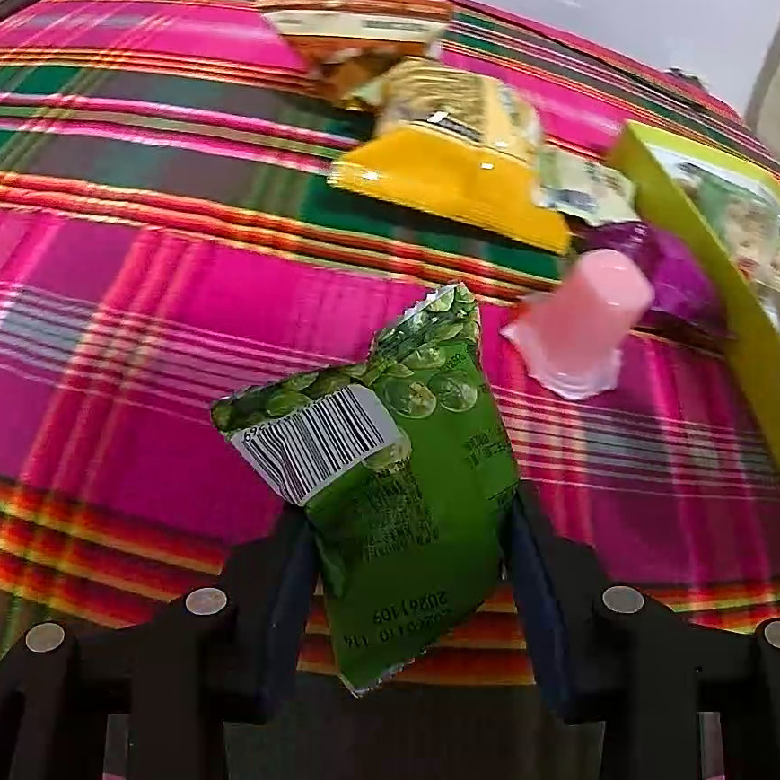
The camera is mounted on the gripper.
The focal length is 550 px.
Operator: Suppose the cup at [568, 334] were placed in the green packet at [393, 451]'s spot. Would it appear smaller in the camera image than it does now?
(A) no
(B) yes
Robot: A
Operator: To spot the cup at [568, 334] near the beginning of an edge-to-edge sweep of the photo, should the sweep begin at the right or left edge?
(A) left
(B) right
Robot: B
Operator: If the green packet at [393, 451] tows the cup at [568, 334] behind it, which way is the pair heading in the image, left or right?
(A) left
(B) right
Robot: A
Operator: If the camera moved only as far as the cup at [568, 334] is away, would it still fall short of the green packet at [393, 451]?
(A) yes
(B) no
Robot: B
